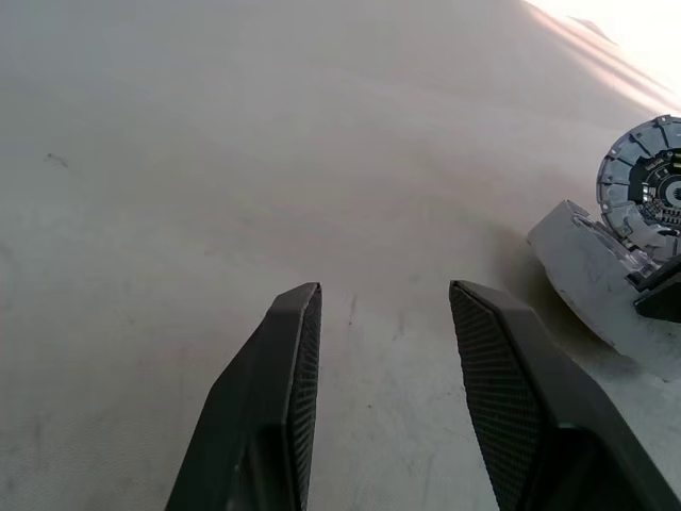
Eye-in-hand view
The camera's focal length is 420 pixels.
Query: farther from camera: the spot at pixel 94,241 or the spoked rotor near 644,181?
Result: spoked rotor near 644,181
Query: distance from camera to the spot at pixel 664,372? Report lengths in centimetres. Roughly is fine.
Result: 18
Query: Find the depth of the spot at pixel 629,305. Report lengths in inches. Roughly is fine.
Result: 7
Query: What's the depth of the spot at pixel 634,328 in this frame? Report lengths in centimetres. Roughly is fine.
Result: 18
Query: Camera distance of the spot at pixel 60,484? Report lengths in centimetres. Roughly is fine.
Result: 11
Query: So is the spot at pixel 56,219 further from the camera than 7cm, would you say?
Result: Yes.
